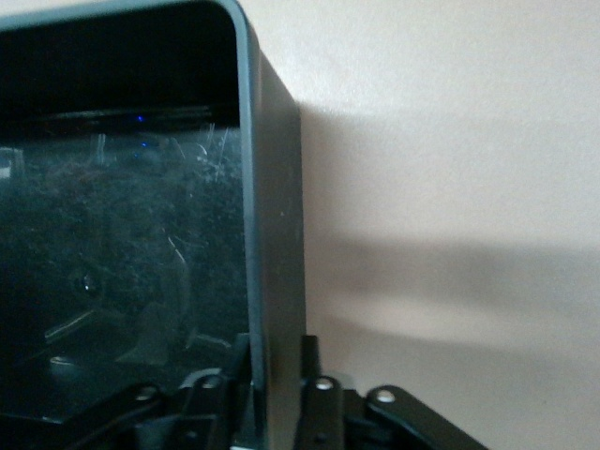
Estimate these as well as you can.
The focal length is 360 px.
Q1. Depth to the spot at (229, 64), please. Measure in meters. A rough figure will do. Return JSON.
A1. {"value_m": 0.16}

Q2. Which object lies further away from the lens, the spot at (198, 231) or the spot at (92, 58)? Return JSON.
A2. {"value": "spot at (198, 231)"}

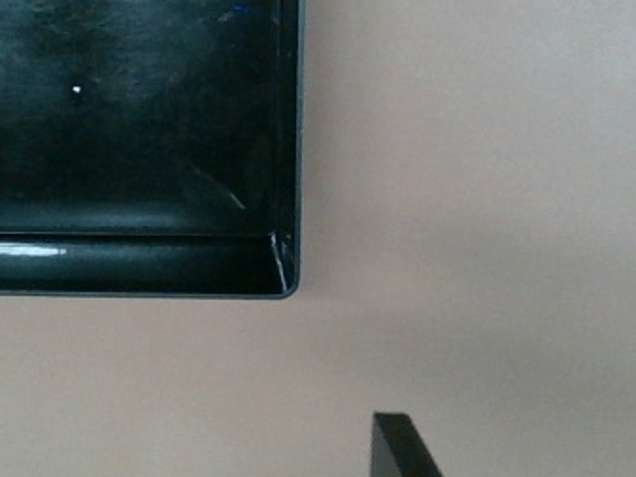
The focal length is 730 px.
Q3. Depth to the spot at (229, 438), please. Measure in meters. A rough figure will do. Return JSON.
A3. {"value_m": 0.61}

